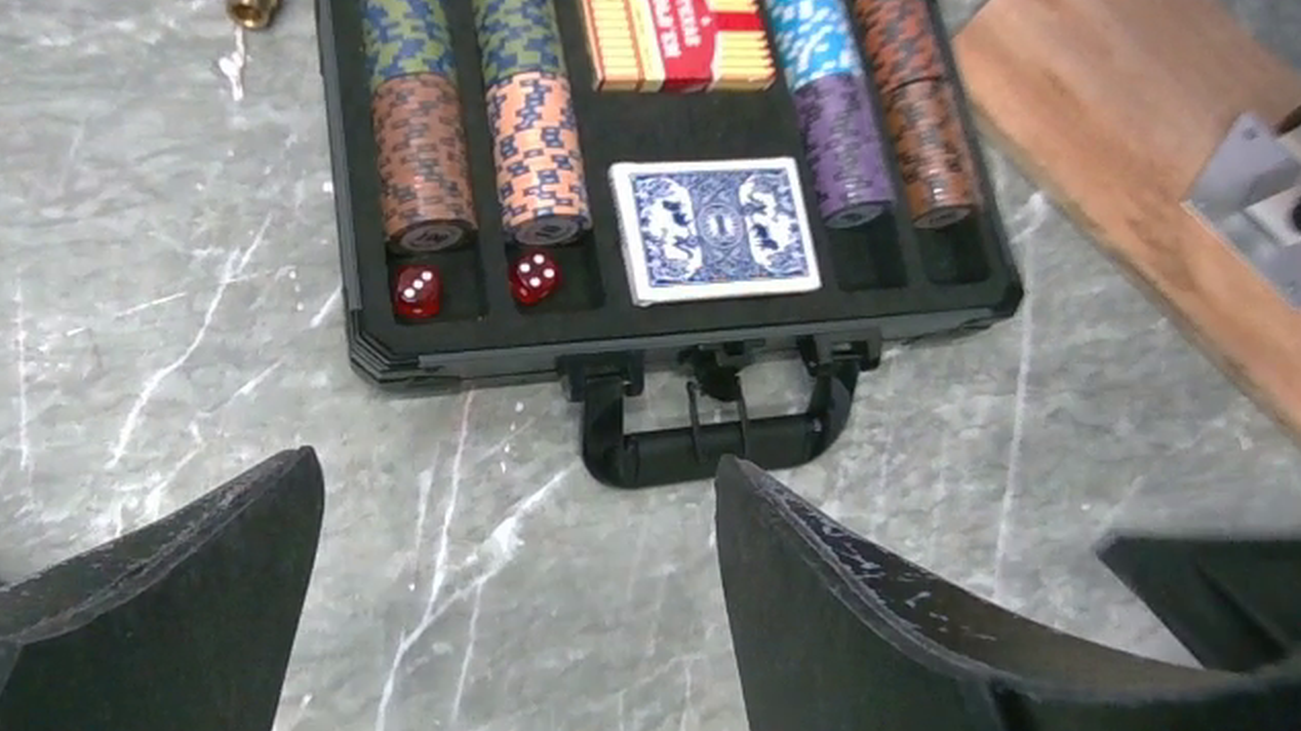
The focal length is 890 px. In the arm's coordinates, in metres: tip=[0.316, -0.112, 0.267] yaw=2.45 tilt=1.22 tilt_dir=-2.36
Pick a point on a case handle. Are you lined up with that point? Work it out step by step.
Case handle: pixel (659, 456)
Where the gripper would land, going straight down: (387, 585)
Error right in the picture ≈ 0.118 m
Error up in the picture ≈ 0.060 m
Picture right, in the arm's axes = (cos(yaw), sin(yaw)) = (cos(2.45), sin(2.45)) = (-0.770, 0.638)
Picture up, in the arm's axes = (-sin(yaw), cos(yaw)) = (-0.638, -0.770)
Move = error right × picture right + error up × picture up = 0.118 × (-0.770, 0.638) + 0.060 × (-0.638, -0.770) = (-0.129, 0.029) m
Goal = tip + move = (0.316, -0.112) + (-0.129, 0.029) = (0.187, -0.083) m
Distance to move = √((-0.129)² + 0.029²) = 0.132 m
Lined up (within 0.02 m)? 0.132 ≥ 0.02, so no
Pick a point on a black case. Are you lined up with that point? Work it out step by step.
Black case: pixel (914, 282)
Where the gripper would land, going straight down: (387, 585)
Error right in the picture ≈ 0.237 m
Error up in the picture ≈ 0.146 m
Picture right, in the arm's axes = (cos(yaw), sin(yaw)) = (cos(2.45), sin(2.45)) = (-0.770, 0.638)
Picture up, in the arm's axes = (-sin(yaw), cos(yaw)) = (-0.638, -0.770)
Move = error right × picture right + error up × picture up = 0.237 × (-0.770, 0.638) + 0.146 × (-0.638, -0.770) = (-0.276, 0.039) m
Goal = tip + move = (0.316, -0.112) + (-0.276, 0.039) = (0.040, -0.073) m
Distance to move = √((-0.276)² + 0.039²) = 0.279 m
Lined up (within 0.02 m)? 0.279 ≥ 0.02, so no
